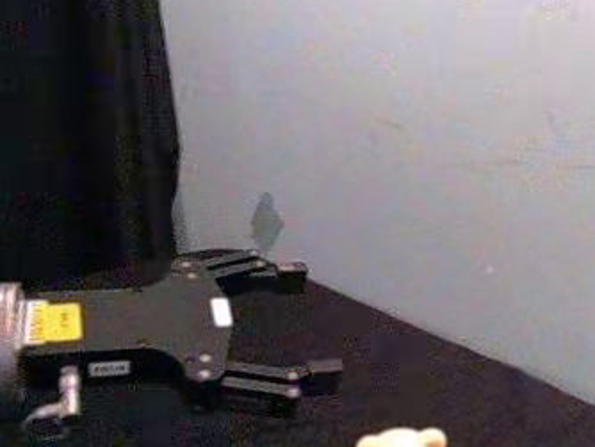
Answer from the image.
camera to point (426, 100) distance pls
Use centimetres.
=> Roughly 59.7 centimetres.
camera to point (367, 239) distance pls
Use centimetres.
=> Roughly 69.6 centimetres.
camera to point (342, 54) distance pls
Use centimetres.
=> Roughly 67.6 centimetres.
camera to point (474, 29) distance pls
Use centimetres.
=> Roughly 54.4 centimetres.
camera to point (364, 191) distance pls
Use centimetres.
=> Roughly 68.6 centimetres.
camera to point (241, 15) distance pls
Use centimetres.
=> Roughly 80.1 centimetres.
